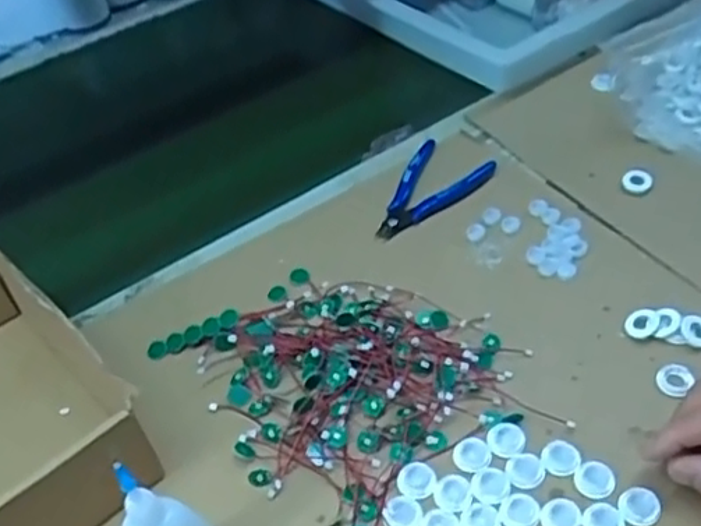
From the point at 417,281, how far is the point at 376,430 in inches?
4.89

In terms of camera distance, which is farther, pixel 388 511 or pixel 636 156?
pixel 636 156

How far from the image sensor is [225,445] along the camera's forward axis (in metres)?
0.51

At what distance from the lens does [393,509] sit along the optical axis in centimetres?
45.3

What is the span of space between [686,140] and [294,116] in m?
0.43

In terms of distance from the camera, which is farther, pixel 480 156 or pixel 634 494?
pixel 480 156

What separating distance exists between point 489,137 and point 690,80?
0.19 metres

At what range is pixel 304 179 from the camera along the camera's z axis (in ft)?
3.00

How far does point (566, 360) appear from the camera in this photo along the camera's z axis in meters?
0.51

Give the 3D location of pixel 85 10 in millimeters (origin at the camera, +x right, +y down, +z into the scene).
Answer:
(-305, -291, 949)

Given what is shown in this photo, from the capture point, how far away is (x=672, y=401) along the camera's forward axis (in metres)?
0.48

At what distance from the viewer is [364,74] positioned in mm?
1020

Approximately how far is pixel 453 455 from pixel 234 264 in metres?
0.23

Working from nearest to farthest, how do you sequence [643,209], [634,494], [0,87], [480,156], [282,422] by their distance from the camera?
[634,494], [282,422], [643,209], [480,156], [0,87]

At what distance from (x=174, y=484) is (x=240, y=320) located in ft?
0.41

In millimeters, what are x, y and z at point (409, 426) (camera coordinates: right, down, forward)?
(37, 102, 490)

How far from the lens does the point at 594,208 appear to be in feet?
1.99

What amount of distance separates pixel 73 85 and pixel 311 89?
0.27 metres

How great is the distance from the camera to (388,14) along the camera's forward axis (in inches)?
31.33

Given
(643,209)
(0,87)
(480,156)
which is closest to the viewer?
(643,209)

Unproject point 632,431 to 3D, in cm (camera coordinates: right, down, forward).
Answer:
(17.3, 10.4, 47.3)

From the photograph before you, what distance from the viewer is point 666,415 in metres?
0.48

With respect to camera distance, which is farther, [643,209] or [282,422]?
[643,209]
